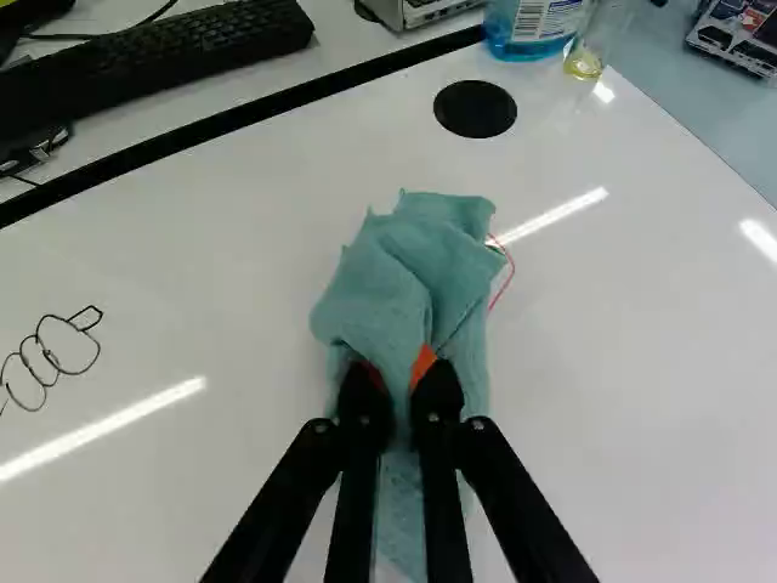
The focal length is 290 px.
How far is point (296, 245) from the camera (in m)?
0.259
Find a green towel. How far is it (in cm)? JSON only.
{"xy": [410, 282], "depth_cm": 15.0}
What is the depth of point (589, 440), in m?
0.202
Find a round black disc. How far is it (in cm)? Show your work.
Pixel: (470, 108)
Endpoints: (434, 109), (516, 109)
Size in pixels = 516 - 434 = 82 px
Actual size: about 9.1 cm
Distance = focal length * actual size / size in pixels = 290 * 9.1 / 82 = 32.2 cm
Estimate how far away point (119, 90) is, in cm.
30.5
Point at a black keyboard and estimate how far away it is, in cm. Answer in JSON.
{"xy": [79, 78], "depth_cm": 29.3}
